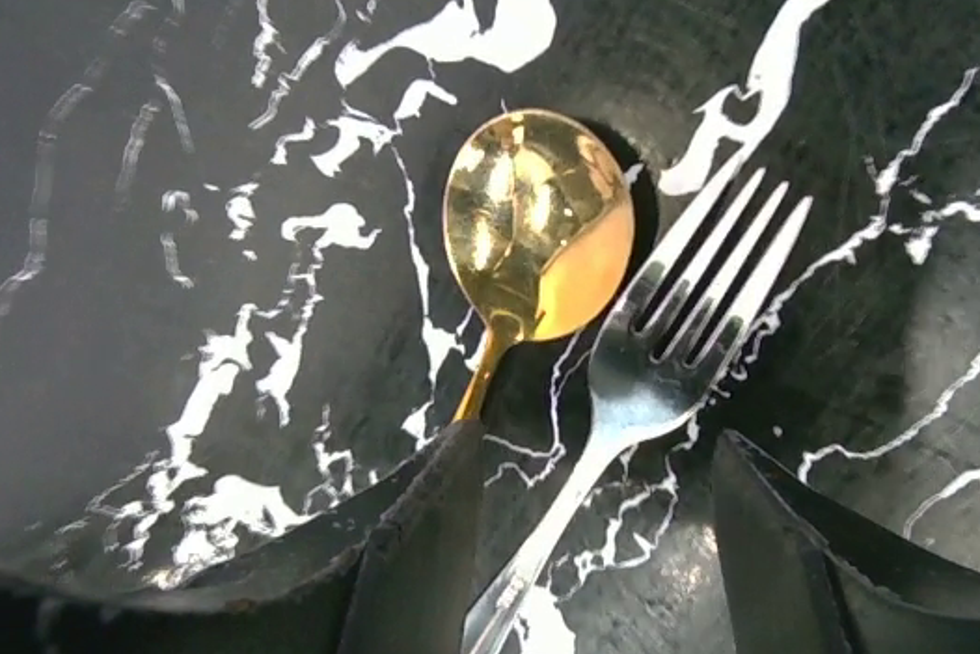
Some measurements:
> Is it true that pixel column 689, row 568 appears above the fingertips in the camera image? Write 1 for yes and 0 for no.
0
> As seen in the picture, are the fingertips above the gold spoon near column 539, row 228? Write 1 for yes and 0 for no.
0
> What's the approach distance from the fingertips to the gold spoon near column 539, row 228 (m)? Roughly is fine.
~0.02 m
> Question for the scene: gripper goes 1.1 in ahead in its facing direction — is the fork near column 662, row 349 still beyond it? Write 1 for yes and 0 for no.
0
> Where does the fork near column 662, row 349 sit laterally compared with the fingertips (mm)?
14 mm right
